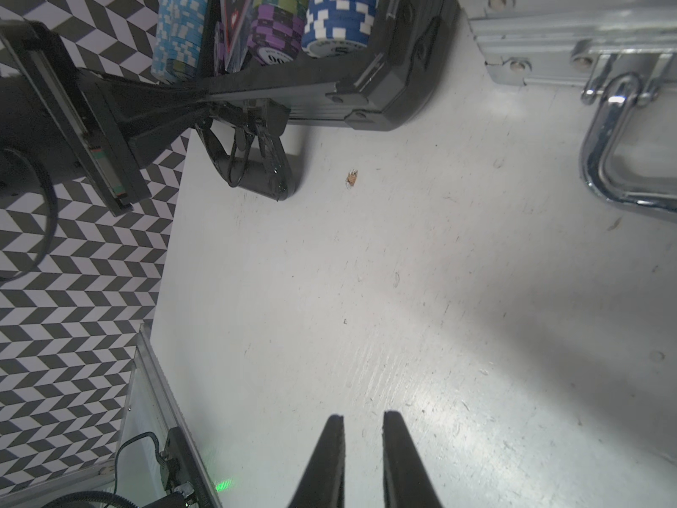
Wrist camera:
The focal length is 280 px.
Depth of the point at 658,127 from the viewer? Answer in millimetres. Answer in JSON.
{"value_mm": 106}
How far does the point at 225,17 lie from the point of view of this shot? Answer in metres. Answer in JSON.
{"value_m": 0.221}
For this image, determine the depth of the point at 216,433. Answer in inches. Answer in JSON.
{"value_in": 11.1}
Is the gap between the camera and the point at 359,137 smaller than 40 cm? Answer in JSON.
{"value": true}
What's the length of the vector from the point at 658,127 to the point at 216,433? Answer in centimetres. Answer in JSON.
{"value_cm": 36.7}
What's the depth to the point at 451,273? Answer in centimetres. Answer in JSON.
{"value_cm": 14.8}
